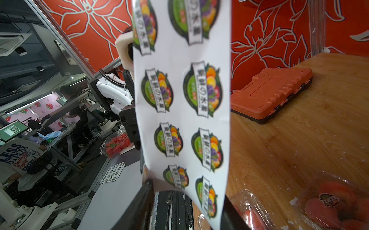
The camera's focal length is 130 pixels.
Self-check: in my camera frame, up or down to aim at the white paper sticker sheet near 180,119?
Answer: up
